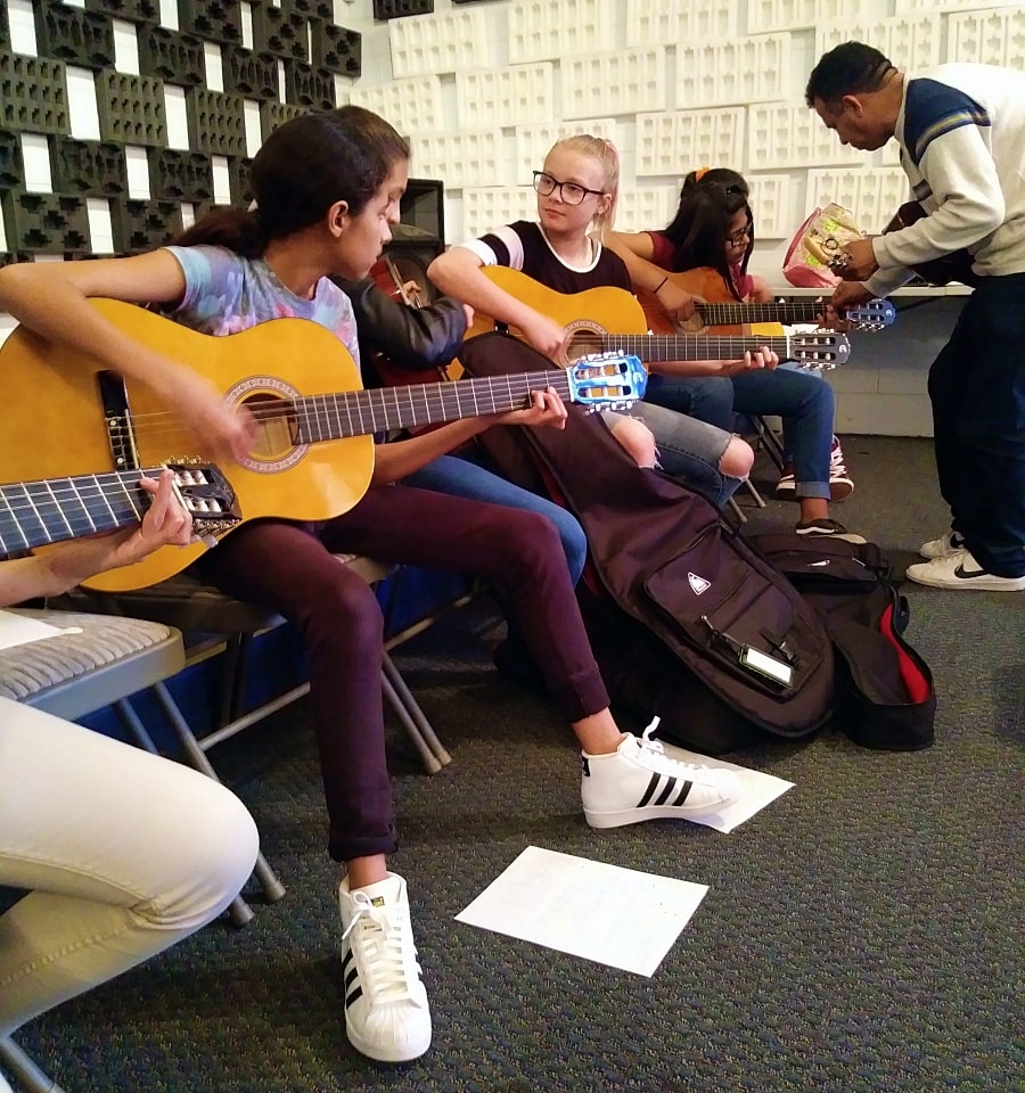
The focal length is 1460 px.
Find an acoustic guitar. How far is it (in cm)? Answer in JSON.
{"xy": [634, 327], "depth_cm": 308.9}
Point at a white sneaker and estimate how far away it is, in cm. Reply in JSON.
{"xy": [382, 974], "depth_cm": 185.8}
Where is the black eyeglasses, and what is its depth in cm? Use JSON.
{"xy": [563, 188], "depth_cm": 295.3}
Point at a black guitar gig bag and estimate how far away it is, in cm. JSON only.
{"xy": [669, 585], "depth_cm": 248.1}
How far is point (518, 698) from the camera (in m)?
2.700
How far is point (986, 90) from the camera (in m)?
2.881
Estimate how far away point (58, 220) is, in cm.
357.5
